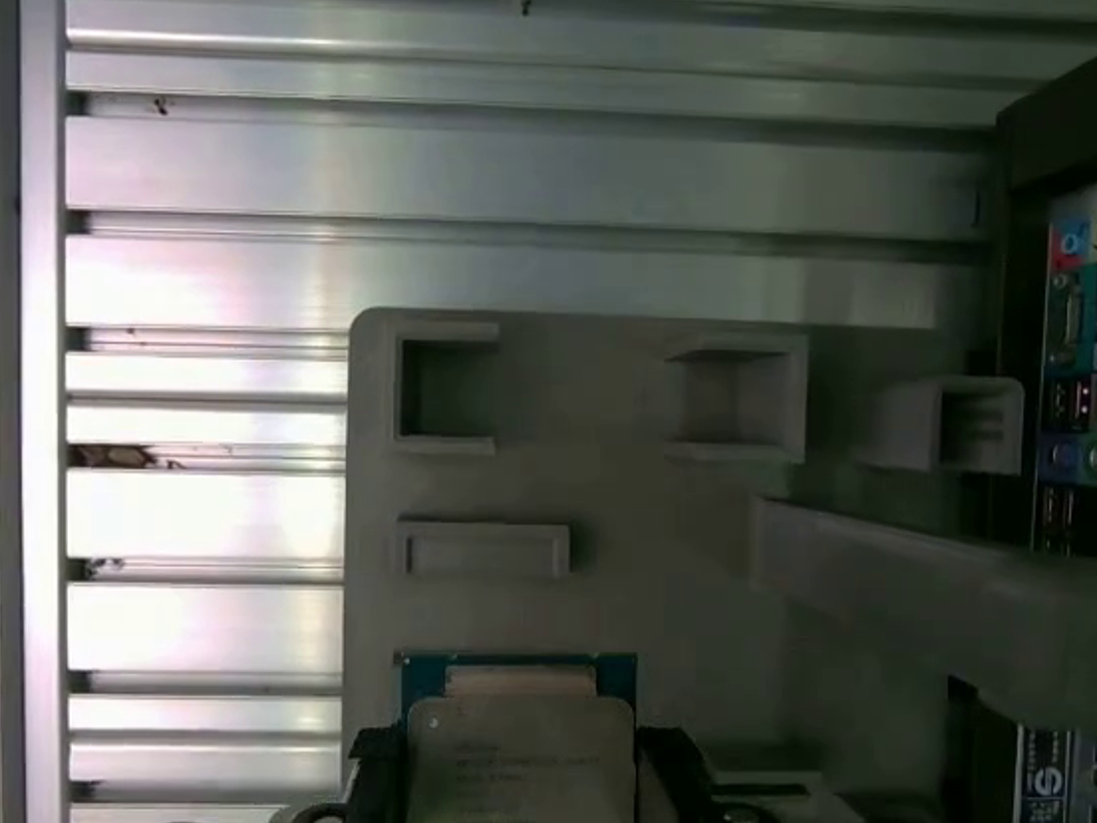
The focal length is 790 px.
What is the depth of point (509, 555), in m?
0.26
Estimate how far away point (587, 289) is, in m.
0.27
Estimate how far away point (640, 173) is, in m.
0.27
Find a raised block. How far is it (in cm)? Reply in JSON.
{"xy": [483, 549], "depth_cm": 25.9}
